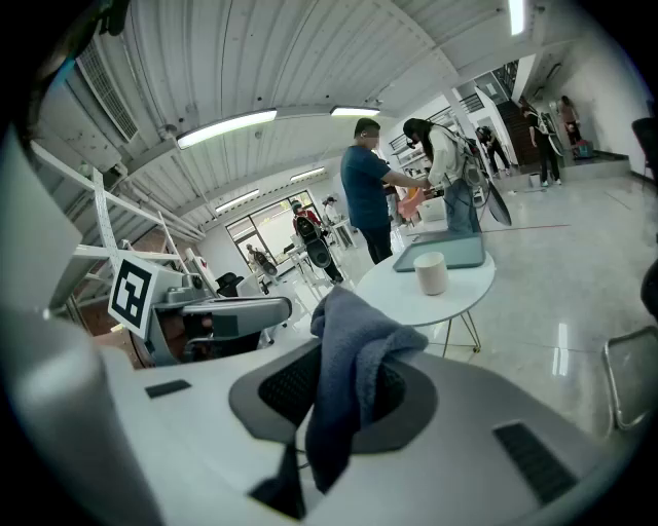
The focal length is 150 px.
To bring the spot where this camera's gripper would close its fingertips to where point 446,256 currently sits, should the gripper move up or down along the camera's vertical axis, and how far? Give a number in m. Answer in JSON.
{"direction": "up", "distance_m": 0.073}

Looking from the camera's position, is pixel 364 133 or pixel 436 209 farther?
pixel 436 209

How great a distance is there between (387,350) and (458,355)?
100.3 cm

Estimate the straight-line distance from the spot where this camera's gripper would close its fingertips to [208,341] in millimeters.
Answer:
111

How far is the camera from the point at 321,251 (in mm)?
2431

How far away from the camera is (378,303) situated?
18.35 inches

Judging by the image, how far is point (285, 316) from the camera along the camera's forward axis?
147 millimetres

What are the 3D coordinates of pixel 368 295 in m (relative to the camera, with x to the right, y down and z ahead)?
(0.123, 0.119, 0.539)

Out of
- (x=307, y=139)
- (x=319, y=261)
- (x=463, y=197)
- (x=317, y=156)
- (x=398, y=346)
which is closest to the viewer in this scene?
(x=398, y=346)

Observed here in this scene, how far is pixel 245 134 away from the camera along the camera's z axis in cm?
183.0

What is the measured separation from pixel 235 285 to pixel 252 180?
8.345 ft

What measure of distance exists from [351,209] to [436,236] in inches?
35.64

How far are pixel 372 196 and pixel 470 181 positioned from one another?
780 mm

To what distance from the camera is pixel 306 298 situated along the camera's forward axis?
262.7cm

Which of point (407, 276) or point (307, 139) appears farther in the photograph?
point (307, 139)

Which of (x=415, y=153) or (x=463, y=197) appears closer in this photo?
(x=463, y=197)

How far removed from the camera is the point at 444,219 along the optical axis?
1435 mm

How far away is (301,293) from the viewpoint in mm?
2921

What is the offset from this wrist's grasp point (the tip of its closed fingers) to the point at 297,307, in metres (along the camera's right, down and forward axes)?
(-0.579, 0.690, 2.328)

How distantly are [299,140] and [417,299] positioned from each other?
144.35 inches

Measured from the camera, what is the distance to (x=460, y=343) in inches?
27.64

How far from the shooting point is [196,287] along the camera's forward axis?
0.493 feet

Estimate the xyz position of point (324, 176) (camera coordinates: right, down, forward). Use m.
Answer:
(-0.307, -2.792, 4.690)

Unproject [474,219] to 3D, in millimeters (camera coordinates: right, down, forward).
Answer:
(1196, -363, 1036)

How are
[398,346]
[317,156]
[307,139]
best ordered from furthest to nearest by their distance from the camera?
[317,156] → [307,139] → [398,346]

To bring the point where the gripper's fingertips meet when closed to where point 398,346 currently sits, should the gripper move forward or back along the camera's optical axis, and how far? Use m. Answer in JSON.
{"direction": "back", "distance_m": 0.034}

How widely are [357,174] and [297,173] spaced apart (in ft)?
11.88
